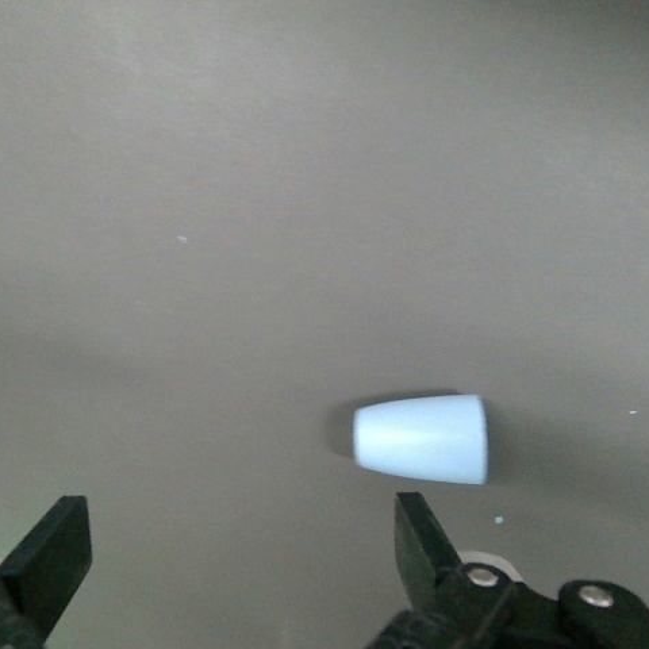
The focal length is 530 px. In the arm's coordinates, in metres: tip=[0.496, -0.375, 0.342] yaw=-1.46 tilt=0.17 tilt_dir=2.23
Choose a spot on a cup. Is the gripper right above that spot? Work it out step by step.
Cup: pixel (430, 438)
Going straight down, the gripper lands at: (317, 332)
Gap right in the picture ≈ 0.100 m
Gap up in the picture ≈ -0.082 m
Picture right, in the arm's axes = (cos(yaw), sin(yaw)) = (cos(-1.46), sin(-1.46)) = (0.111, -0.994)
Picture up, in the arm's axes = (-sin(yaw), cos(yaw)) = (0.994, 0.111)
Move = gap right × picture right + gap up × picture up = 0.100 × (0.111, -0.994) + (-0.082) × (0.994, 0.111) = (-0.070, -0.109) m
Target = tip + move = (0.496, -0.375) + (-0.070, -0.109) = (0.426, -0.484) m
Length of the move = √((-0.070)² + (-0.109)²) = 0.130 m
Lined up (within 0.02 m)? 0.130 ≥ 0.02, so no
